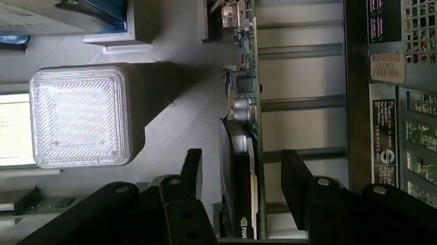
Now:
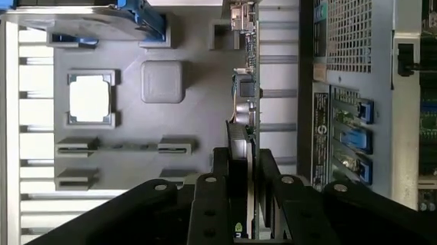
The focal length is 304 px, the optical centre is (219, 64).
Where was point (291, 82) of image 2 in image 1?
[335, 84]
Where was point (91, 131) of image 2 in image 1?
[26, 179]
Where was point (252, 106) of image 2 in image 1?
moved
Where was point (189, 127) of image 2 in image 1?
[179, 162]
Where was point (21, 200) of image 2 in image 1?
out of view
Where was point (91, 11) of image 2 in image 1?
out of view
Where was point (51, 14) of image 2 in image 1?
out of view
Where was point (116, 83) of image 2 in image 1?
hidden
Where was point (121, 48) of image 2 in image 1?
[67, 47]
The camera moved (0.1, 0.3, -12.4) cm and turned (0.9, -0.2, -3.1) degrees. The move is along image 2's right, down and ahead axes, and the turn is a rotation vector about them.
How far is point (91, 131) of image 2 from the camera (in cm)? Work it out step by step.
Match in image 1: (26, 179)
Lens distortion: small
Without the rotation = (26, 179) rotated by (-0.9, 0.2, 3.1) degrees = (20, 174)
Disparity in x = 20 - 91 = -71 px
Pixels from centre = 20 - 219 = -199 px
Depth = (focal length · move right - pixels from centre · move ahead) / disparity = (304 · 0.1 - (-199) · (-12.4)) / (-71) = (30.4 - 2467.6) / (-71) = -2437.2 / (-71) = 34.3 cm
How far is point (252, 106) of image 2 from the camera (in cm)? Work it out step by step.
Match in image 1: it moved, so can't triangulate
Estimated depth ≈ 14.8 cm
